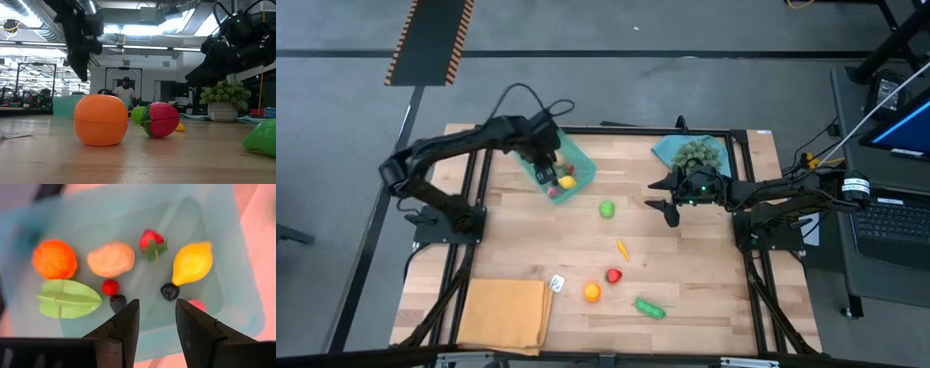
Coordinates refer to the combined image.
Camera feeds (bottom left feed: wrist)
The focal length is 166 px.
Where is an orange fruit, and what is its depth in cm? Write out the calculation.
Position in the image: (54, 259)
Edge pixels: (31, 259), (76, 258)
Size in the image = sqrt((76 - 31)**2 + (259 - 258)**2) = 45 px
True size ~ 5.3 cm
Distance = focal length * true size / size in the image = 166 * 5.3 / 45 = 19.6 cm
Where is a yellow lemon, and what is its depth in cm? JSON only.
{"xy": [192, 263], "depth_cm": 18.2}
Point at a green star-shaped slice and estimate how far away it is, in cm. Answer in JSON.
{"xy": [68, 298], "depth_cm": 19.6}
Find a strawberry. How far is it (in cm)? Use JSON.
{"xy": [152, 240], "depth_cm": 19.5}
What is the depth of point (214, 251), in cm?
22.3
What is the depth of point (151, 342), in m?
0.23
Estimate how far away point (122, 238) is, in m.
0.23
